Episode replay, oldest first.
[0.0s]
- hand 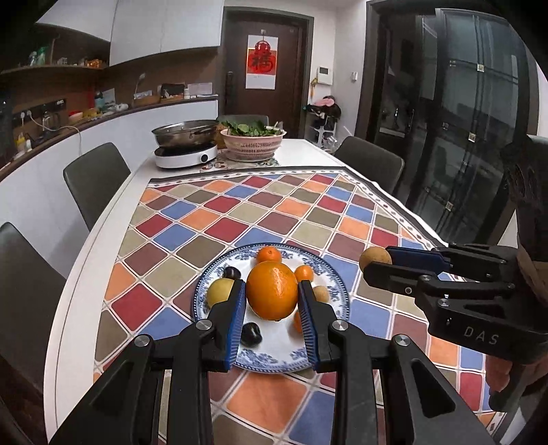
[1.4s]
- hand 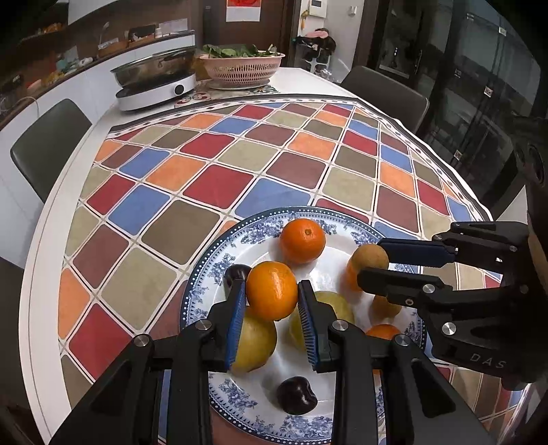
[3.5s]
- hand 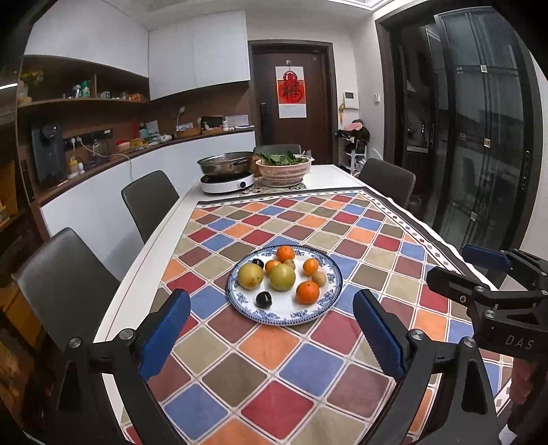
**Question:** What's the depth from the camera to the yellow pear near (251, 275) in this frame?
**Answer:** 36.5 centimetres

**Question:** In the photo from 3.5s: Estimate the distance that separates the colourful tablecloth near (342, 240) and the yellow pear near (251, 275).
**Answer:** 26.7 centimetres

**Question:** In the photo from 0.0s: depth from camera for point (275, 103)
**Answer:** 204.8 centimetres

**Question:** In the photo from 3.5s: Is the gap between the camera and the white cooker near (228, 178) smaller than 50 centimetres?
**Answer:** no

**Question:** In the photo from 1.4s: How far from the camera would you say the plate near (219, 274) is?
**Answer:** 17.1 centimetres

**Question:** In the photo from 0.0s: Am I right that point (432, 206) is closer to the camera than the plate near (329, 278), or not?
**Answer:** no

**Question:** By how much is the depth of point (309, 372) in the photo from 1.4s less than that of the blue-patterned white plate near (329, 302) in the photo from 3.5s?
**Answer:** 19.7 centimetres

